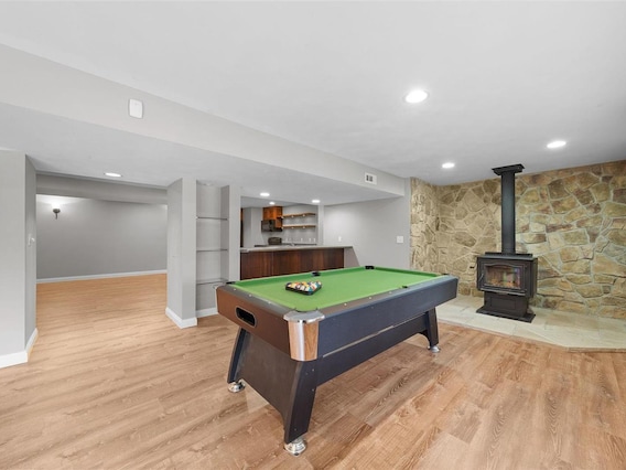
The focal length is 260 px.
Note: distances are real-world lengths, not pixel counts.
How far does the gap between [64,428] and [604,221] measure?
6411 millimetres

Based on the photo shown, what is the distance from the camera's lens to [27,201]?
2.80 m

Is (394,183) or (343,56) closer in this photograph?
(343,56)

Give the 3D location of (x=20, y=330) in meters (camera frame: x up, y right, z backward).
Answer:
(-0.91, -2.79, -2.63)

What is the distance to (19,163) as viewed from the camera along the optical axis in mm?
2576

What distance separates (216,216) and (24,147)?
210 centimetres

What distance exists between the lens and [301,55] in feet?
5.14

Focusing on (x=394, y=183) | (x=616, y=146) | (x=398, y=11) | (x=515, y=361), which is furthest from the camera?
(x=394, y=183)

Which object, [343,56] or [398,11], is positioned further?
[343,56]

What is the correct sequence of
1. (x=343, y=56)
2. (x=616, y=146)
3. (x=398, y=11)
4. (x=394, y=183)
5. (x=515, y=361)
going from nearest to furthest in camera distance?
(x=398, y=11)
(x=343, y=56)
(x=515, y=361)
(x=616, y=146)
(x=394, y=183)

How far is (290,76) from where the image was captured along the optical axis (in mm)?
1772

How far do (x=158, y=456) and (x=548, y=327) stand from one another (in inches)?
172

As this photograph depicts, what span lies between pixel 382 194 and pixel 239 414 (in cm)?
393

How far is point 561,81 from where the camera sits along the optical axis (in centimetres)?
172

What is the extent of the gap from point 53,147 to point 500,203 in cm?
591

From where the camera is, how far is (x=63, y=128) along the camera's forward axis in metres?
1.97

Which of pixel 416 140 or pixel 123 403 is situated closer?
pixel 123 403

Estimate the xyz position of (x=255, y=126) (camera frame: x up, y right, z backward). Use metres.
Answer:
(1.07, -0.56, -2.60)

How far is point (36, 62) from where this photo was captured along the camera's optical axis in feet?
5.53

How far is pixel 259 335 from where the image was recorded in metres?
1.64

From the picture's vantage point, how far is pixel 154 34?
57.1 inches

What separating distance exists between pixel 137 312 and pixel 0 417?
249 centimetres

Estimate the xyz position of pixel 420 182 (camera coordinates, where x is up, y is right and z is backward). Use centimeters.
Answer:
(100, 208, -489)
